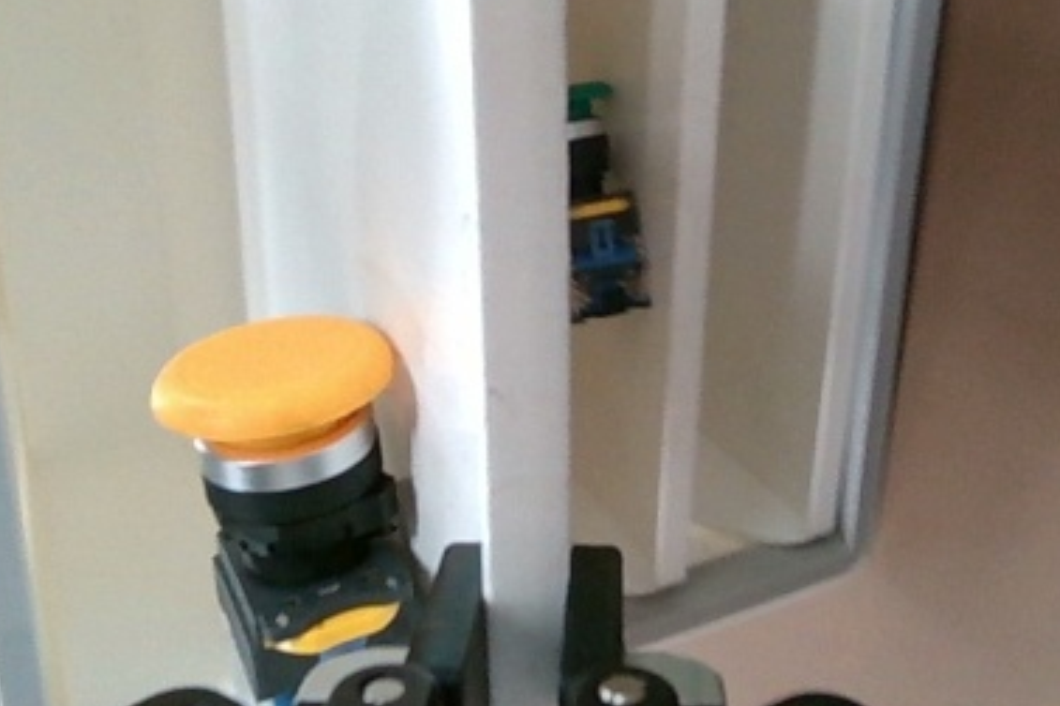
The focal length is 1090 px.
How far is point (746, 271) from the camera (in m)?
0.415
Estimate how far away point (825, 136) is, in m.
0.369
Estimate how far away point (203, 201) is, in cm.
26.0
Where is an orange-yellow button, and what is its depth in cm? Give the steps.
Location: (274, 386)
Endpoints: (152, 400), (392, 376)
Apparent size = √((392 - 152)² + (400 - 376)²) = 241 px
Physical size ≈ 4.3 cm
Depth = focal length × physical size / apparent size = 1090 × 4.3 / 241 = 19.4 cm
